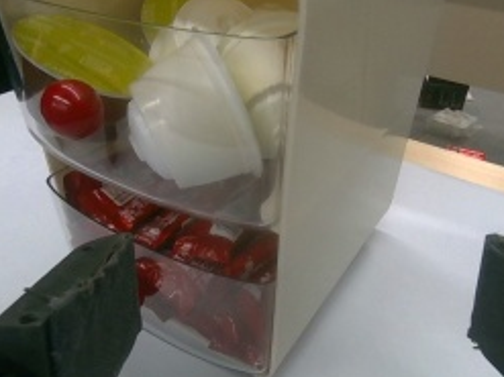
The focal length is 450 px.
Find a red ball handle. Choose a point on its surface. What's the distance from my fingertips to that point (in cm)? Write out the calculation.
Where the fingertips would meet: at (299, 251), depth ≈ 11.2 cm
Red ball handle: at (72, 109), depth ≈ 12.5 cm
Ahead = object depth - fingertip depth = 12.5 - 11.2 = 1.3 cm
Right of the fingertips ≈ -6.3 cm
Down from the fingertips ≈ -4.0 cm
Straight-line distance = sqrt(ahead^2 + right^2 + down^2) = sqrt(1.3^2 + (-6.3)^2 + (-4.0)^2) = 7.6 cm
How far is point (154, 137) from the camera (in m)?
0.14
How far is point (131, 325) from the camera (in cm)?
8.8
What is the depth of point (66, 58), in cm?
15.0
